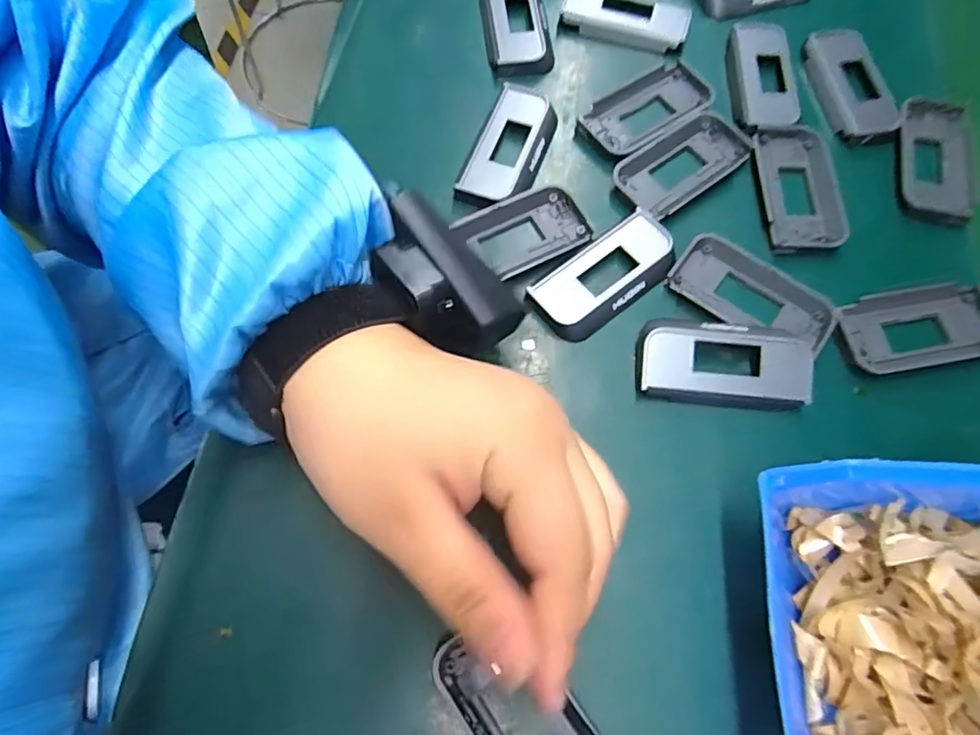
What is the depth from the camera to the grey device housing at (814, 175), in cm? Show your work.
Opposite edges: (789, 127), (812, 250)
True span parallel to the image plane ~ 6.5 cm
Span in pixels = sqrt((812 - 789)**2 + (250 - 127)**2) = 125 px
Focal length ~ 580 px
Distance = focal length * true span / span in pixels = 580 * 6.5 / 125 = 30.2 cm
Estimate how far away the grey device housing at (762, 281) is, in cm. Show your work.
Opposite edges: (681, 254), (827, 339)
True span parallel to the image plane ~ 8.0 cm
Span in pixels = sqrt((827 - 681)**2 + (339 - 254)**2) = 169 px
Distance = focal length * true span / span in pixels = 580 * 8.0 / 169 = 27.5 cm
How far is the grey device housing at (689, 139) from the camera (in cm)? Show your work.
Opposite edges: (628, 200), (737, 127)
True span parallel to the image plane ~ 6.9 cm
Span in pixels = sqrt((737 - 628)**2 + (200 - 127)**2) = 131 px
Distance = focal length * true span / span in pixels = 580 * 6.9 / 131 = 30.5 cm
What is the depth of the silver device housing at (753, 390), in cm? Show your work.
Opposite edges: (635, 357), (813, 374)
True span parallel to the image plane ~ 8.0 cm
Span in pixels = sqrt((813 - 635)**2 + (374 - 357)**2) = 179 px
Distance = focal length * true span / span in pixels = 580 * 8.0 / 179 = 25.9 cm
